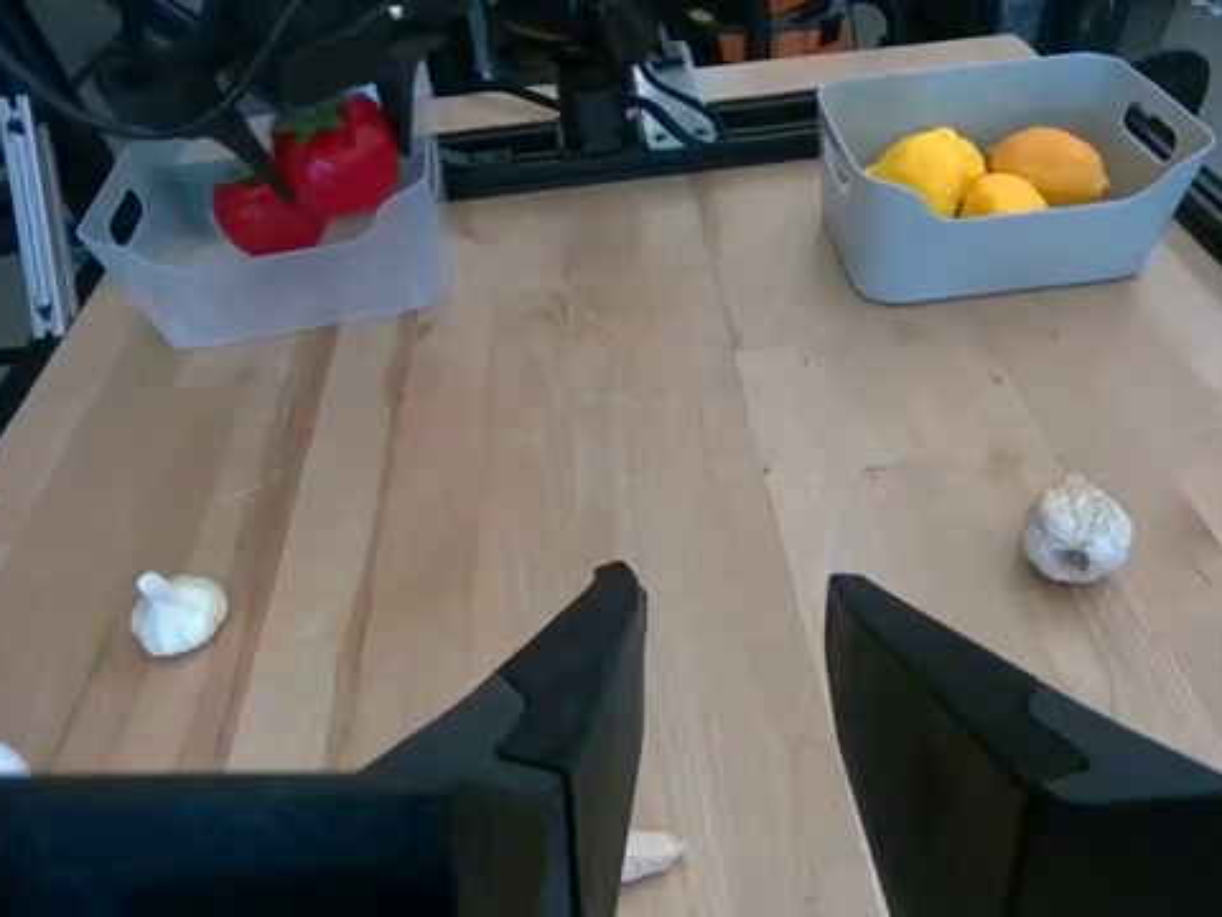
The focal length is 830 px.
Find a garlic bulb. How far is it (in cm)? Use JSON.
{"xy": [1078, 523], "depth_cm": 32.9}
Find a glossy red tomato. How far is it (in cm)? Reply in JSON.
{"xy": [332, 138], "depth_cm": 44.8}
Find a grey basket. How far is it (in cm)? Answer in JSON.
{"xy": [920, 258], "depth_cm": 45.8}
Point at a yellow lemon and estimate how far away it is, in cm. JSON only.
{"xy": [1045, 154], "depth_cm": 50.0}
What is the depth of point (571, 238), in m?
0.56
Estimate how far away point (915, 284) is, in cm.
47.4
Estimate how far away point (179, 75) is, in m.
0.38
